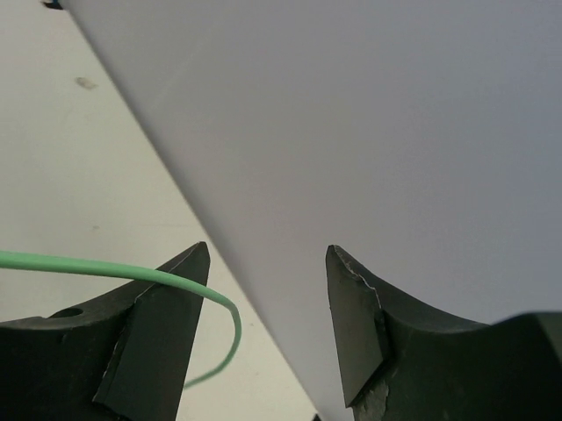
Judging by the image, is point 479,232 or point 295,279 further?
point 295,279

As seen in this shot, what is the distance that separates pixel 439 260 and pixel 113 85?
0.596m

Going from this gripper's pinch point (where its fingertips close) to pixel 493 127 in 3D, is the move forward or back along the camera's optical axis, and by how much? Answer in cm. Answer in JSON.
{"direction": "forward", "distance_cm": 20.0}

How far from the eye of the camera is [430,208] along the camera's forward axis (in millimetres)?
412

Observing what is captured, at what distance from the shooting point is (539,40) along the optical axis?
308 millimetres

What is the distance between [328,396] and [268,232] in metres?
0.328

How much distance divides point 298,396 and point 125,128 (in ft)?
1.804

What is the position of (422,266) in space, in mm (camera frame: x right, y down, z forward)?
(183, 65, 443)

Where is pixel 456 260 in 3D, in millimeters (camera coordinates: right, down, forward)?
(213, 54, 416)

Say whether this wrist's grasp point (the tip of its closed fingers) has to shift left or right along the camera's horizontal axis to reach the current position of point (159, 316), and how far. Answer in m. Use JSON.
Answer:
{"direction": "left", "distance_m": 0.026}

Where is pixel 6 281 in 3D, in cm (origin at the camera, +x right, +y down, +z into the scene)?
(-31.8, 7.7, 39.3)

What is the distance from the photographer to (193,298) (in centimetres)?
12.5

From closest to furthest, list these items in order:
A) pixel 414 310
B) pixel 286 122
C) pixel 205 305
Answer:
pixel 414 310
pixel 286 122
pixel 205 305

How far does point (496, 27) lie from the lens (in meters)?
0.321

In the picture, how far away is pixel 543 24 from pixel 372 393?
0.375 metres

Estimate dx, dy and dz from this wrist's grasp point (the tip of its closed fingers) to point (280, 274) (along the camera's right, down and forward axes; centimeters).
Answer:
(0.5, 8.5, 44.2)

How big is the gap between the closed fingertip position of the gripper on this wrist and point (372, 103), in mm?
320

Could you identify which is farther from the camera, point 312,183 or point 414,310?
point 312,183

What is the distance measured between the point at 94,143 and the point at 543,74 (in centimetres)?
57.8

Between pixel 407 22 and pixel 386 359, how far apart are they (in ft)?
1.279

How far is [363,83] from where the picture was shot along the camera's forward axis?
0.406 metres

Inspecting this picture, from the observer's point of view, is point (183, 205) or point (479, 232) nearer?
point (479, 232)

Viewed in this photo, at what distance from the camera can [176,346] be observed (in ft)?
0.344

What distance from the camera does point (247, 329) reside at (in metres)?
0.581

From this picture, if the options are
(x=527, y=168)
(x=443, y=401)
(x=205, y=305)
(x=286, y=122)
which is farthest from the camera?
(x=205, y=305)

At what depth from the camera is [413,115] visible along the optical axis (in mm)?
387

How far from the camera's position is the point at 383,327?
0.071m
